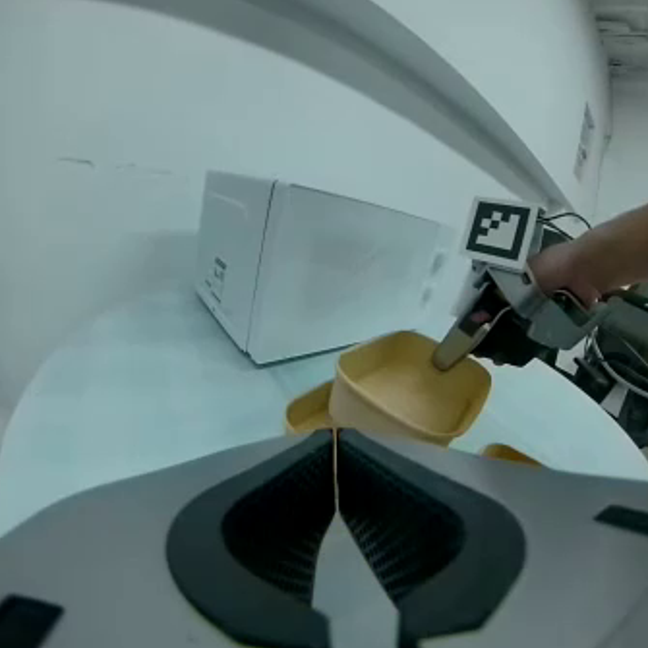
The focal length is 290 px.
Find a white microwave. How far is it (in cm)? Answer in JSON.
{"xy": [300, 271], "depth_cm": 37.5}
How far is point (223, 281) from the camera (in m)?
0.446
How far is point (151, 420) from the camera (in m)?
0.266
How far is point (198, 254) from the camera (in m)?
0.540
